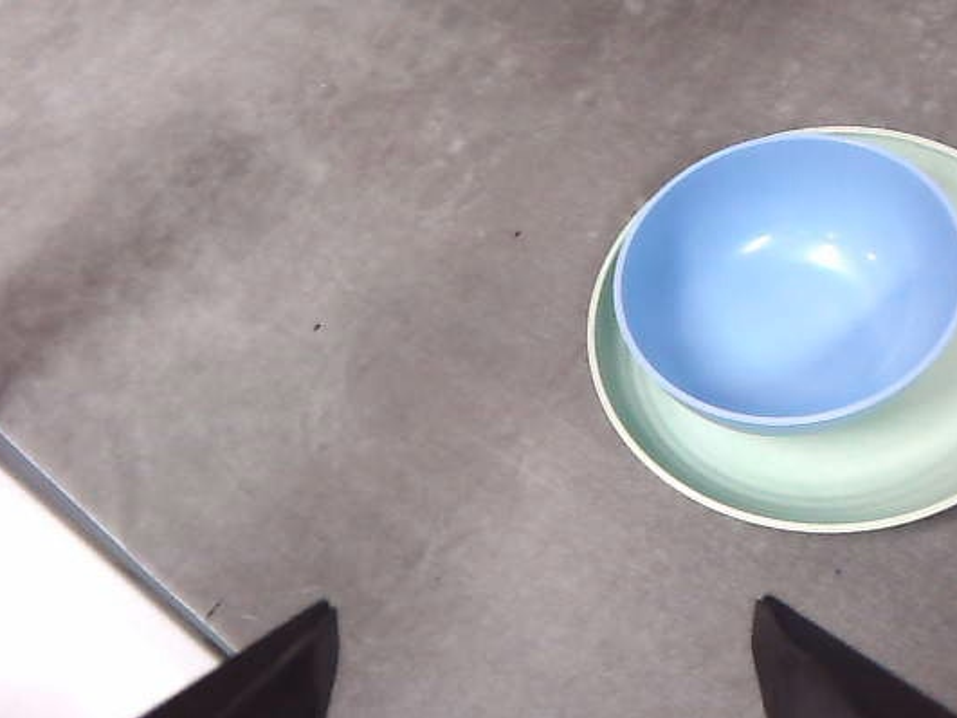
you're the gripper. is the blue bowl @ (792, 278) less than 600 mm from your fingertips? Answer: Yes.
how far do the fingers have to go forward to get to the green plate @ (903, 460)
Answer in millimetres. Answer: About 207 mm.
Lateral offset, tool tip to the green plate? Answer in millimetres. Answer: 149 mm to the right.
